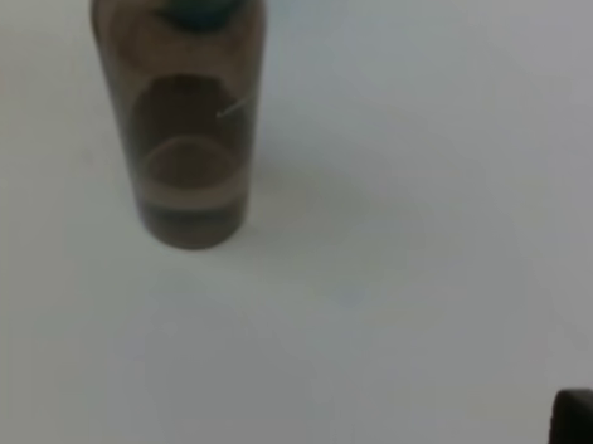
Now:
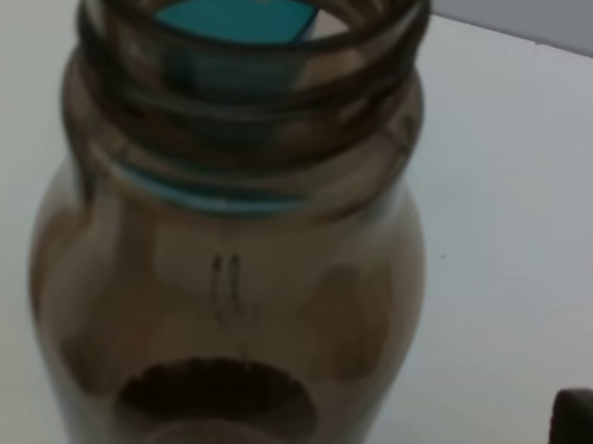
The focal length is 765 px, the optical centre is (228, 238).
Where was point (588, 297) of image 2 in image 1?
[415, 14]
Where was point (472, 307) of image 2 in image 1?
[331, 24]
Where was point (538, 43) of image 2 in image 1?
out of view
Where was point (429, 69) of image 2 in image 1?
out of view
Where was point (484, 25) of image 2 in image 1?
out of view
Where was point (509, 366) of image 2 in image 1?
[350, 62]
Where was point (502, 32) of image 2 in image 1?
out of view
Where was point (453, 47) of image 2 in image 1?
out of view
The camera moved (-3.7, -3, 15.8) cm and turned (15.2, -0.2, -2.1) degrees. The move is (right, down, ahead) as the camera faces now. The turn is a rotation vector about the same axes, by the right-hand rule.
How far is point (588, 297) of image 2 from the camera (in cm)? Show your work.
Same point in image 1: (415, 14)
Lens distortion: small
Corrected for the turn = (415, 14) rotated by (-15.2, 0.2, 2.1) degrees = (415, 230)
Disparity in x = 415 - 588 = -173 px
Pixels from centre = 415 - 228 = 187 px
Depth = (focal length * move right - pixels from centre * move ahead) / disparity = (765 * (-3.7) - 187 * 15.8) / (-173) = (-2830.5 - 2954.6) / (-173) = -5785.1 / (-173) = 33.4 cm
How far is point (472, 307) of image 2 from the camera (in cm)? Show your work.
Same point in image 1: (331, 24)
Lens distortion: small
Corrected for the turn = (331, 24) rotated by (-15.2, 0.2, 2.1) degrees = (334, 236)
Disparity in x = 334 - 472 = -138 px
Pixels from centre = 334 - 228 = 106 px
Depth = (focal length * move right - pixels from centre * move ahead) / disparity = (765 * (-3.7) - 106 * 15.8) / (-138) = (-2830.5 - 1674.8) / (-138) = -4505.3 / (-138) = 32.6 cm
